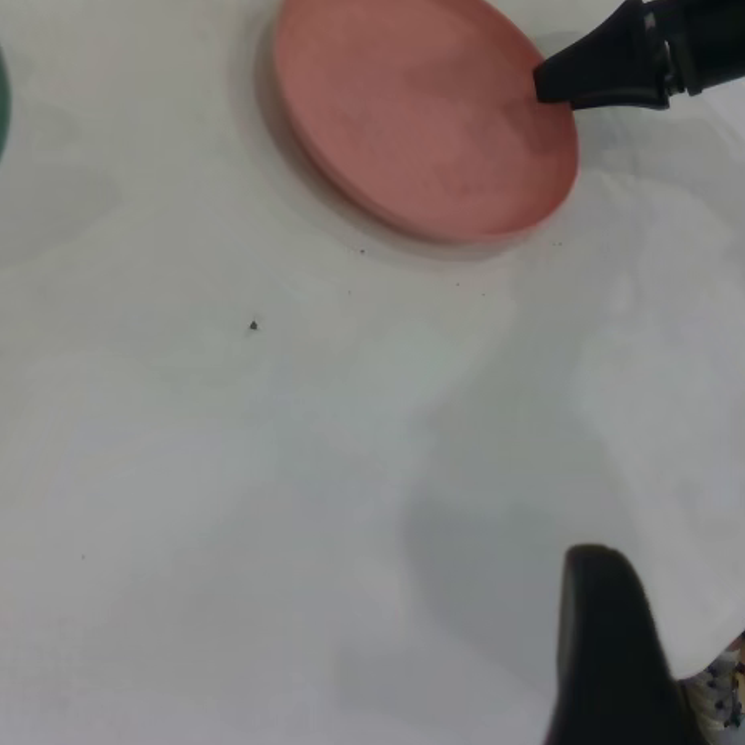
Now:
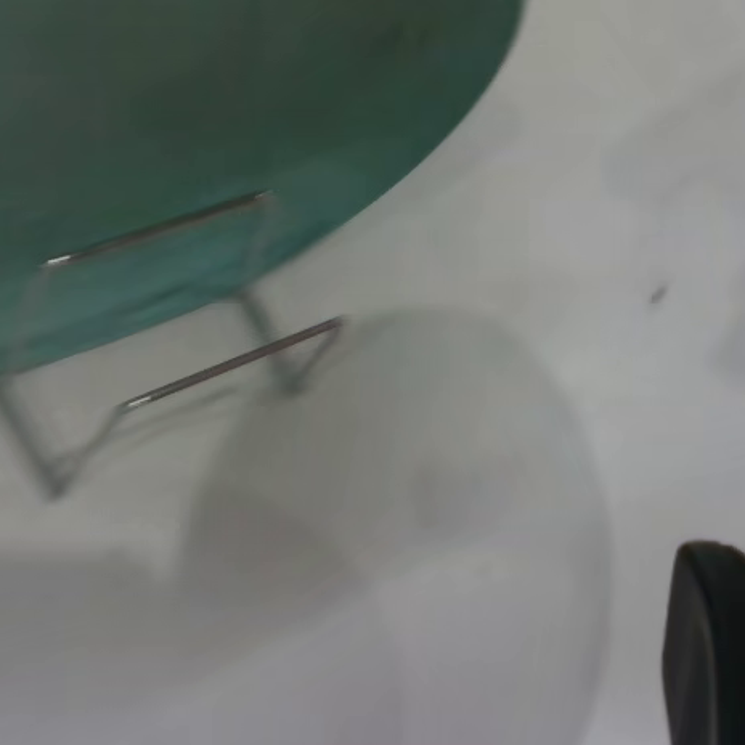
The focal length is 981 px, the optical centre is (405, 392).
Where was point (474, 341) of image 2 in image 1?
[93, 352]
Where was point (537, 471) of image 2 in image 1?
[155, 454]
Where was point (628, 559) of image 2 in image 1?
[244, 521]
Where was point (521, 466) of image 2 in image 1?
[140, 450]
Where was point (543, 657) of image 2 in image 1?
[164, 606]
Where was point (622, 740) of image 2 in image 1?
[242, 671]
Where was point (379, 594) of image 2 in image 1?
[1, 562]
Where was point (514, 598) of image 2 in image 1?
[135, 558]
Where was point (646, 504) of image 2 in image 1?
[259, 477]
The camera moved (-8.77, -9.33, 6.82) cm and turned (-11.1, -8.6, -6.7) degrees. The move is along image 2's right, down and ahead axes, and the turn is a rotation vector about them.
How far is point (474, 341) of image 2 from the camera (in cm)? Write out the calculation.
In image 1: (93, 352)
Lens distortion: small
Without the rotation = (93, 352) rotated by (11.1, 8.6, 6.7) degrees = (260, 135)
Parallax in x = 260 − 474 = -214 px
Pixels from centre = 260 − 405 = -145 px
Depth = (focal length × move right − pixels from centre × move ahead) / parallax = (981 × (-8.77) − (-145) × 6.82) / (-214) = (-8603.37 − (-988.9)) / (-214) = -7614.47 / (-214) = 35.6 cm
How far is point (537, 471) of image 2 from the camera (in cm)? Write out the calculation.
In image 1: (155, 454)
Lens distortion: small
Without the rotation = (155, 454) rotated by (11.1, 8.6, 6.7) degrees = (311, 243)
Parallax in y = 243 − 471 = -228 px
Pixels from centre = 243 − 392 = -149 px
Depth = (focal length × move down − pixels from centre × move ahead) / parallax = (981 × (-9.33) − (-149) × 6.82) / (-228) = (-9152.73 − (-1016.18)) / (-228) = -8136.55 / (-228) = 35.7 cm
